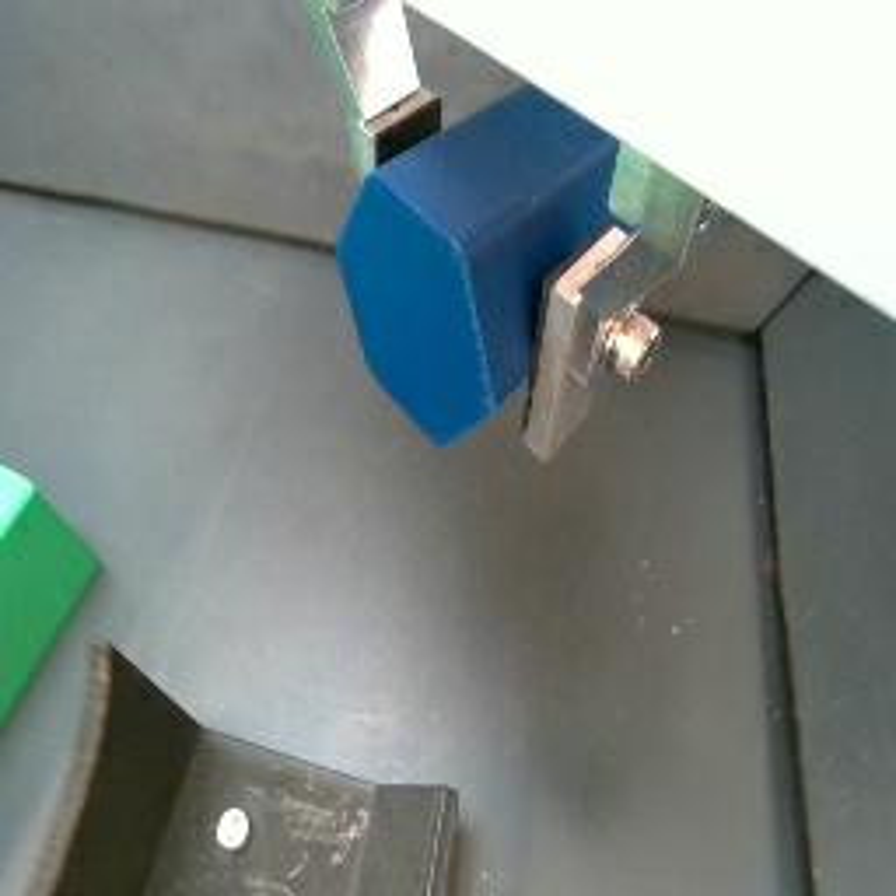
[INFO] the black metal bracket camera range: 189 mm
